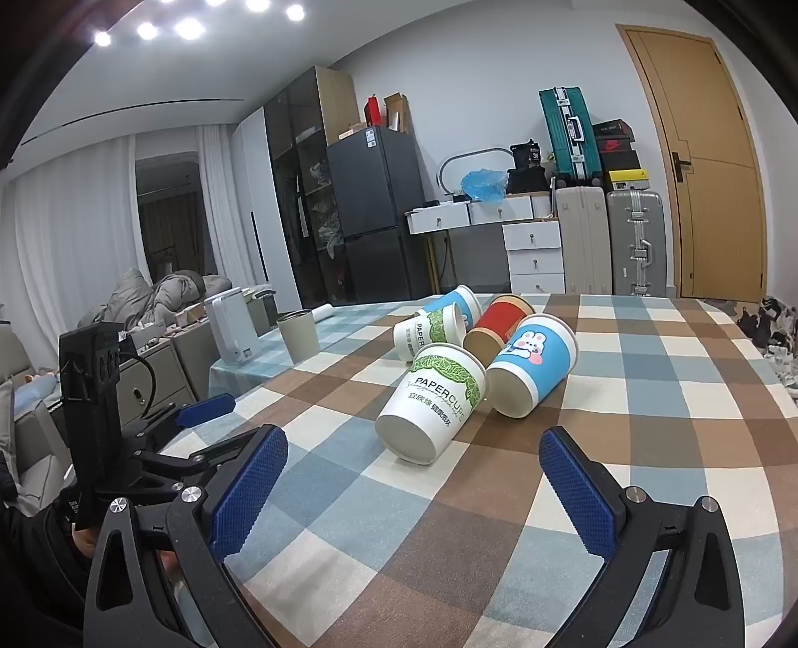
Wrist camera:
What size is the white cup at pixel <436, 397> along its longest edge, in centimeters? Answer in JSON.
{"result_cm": 10.1}

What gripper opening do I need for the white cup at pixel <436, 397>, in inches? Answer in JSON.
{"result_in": 2.2}

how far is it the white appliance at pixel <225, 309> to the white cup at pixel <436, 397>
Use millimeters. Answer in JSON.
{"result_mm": 816}

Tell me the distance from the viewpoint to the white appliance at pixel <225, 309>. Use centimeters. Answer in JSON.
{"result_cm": 78.2}

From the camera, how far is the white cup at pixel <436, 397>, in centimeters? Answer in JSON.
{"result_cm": 21.8}

